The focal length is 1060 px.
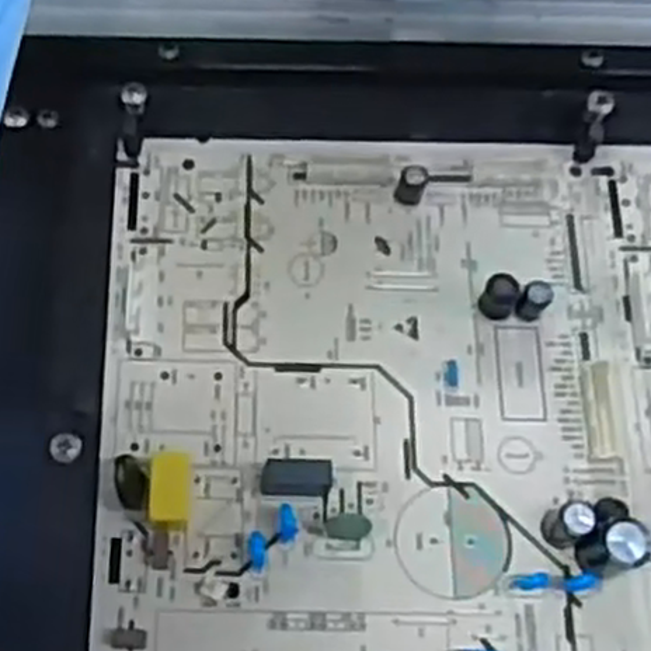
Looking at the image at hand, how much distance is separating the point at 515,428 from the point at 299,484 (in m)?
0.065

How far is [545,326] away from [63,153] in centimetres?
15.2

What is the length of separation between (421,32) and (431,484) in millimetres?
147

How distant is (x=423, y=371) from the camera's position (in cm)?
30.7

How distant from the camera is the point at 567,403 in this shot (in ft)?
1.009

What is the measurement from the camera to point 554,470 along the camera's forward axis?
30.0cm

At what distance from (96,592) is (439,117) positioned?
180 mm

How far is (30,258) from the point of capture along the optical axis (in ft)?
0.996

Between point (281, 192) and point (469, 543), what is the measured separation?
0.117 m

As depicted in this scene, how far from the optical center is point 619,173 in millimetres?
337

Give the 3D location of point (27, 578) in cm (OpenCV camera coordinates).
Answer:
(-7.8, 6.6, 27.2)

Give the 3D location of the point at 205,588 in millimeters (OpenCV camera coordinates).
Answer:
(-32, 69, 279)

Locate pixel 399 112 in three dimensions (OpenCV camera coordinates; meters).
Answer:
(0.023, -0.068, 0.341)

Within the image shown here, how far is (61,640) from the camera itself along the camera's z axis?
0.883 ft

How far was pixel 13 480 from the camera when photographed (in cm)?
27.8

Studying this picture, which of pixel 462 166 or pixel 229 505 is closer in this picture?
pixel 229 505

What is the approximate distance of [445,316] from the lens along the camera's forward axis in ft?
1.029

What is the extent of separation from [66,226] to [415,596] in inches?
5.71

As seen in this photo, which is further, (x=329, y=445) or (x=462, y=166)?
(x=462, y=166)

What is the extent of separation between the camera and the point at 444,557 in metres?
0.289
